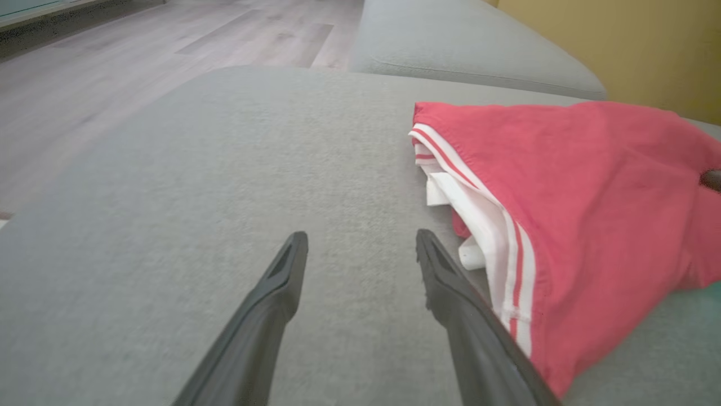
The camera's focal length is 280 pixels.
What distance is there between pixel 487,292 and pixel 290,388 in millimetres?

110 mm

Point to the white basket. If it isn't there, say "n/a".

n/a

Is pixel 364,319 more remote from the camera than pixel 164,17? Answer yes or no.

No

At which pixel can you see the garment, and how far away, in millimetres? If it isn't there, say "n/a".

574,214, 148 mm

